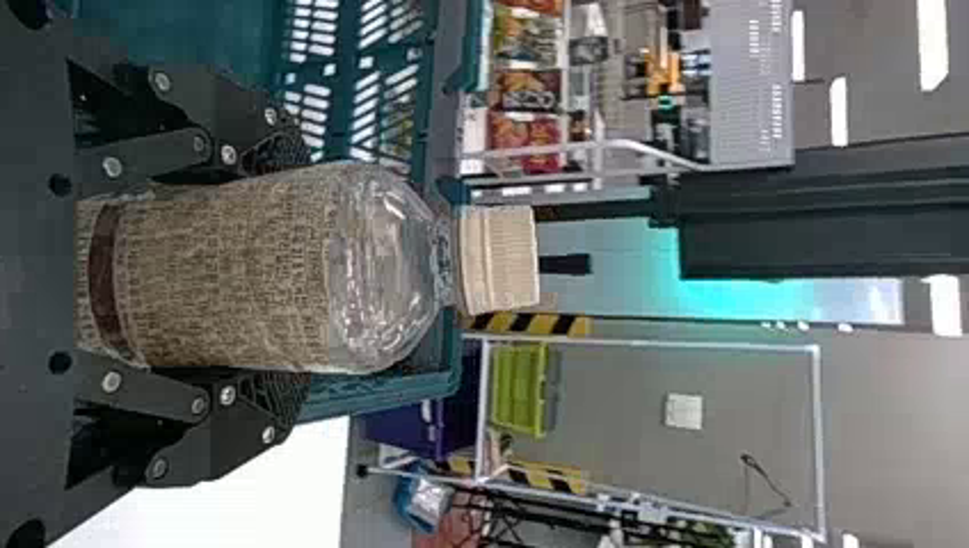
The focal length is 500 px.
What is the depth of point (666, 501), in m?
1.79
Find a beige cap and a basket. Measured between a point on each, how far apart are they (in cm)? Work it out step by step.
Beige cap: at (485, 268), depth ~ 14.2 cm
Basket: at (337, 53), depth ~ 49.3 cm
Offset in the image plane ~ 26.6 cm
Depth offset = 49.3 - 14.2 = 35.1 cm
Total distance = sqrt(offset in the image plane**2 + depth offset**2) = sqrt(26.6**2 + 35.1**2) = 44.0 cm
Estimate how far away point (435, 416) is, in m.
1.73
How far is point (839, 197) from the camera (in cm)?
112.8
